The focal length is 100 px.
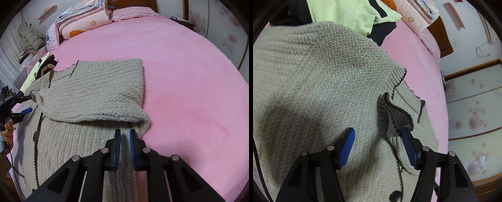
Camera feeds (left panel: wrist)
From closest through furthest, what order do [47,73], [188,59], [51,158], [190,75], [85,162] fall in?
1. [85,162]
2. [51,158]
3. [190,75]
4. [188,59]
5. [47,73]

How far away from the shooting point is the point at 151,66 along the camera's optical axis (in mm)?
225

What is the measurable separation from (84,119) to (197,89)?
0.760 ft

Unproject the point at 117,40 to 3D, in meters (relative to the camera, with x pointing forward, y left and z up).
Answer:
(0.378, 0.036, 0.322)

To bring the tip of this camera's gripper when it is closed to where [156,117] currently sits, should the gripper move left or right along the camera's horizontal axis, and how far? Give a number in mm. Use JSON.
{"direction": "right", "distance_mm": 51}

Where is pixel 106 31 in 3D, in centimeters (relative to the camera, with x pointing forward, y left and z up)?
(54.4, 14.2, 56.6)

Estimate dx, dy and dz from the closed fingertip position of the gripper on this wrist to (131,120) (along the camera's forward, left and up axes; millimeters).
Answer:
(-1, -8, 18)

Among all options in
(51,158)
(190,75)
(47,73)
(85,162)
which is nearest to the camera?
(85,162)

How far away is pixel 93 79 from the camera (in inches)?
8.72

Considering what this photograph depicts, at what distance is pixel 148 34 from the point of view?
372mm

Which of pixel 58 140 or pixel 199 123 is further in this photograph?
pixel 58 140

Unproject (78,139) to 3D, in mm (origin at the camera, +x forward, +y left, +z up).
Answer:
(146, 82, -59)

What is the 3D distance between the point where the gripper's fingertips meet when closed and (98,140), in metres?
0.05

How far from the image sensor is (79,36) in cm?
69.0

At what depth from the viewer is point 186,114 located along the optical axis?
14.1 cm

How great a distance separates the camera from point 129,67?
207 millimetres

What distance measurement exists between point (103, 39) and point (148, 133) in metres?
0.53

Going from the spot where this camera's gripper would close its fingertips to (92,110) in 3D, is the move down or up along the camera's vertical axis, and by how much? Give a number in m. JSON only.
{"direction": "up", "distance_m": 0.031}

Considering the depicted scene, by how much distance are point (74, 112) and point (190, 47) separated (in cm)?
46.3

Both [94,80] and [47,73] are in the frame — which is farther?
[47,73]

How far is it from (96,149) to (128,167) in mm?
58

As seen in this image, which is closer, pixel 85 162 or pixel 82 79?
pixel 85 162

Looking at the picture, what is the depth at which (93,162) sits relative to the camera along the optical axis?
0.06 m

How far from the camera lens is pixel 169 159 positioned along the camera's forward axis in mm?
67

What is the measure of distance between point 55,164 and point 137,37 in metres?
0.54

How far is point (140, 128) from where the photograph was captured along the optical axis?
13.8 cm

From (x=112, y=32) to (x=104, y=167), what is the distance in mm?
693
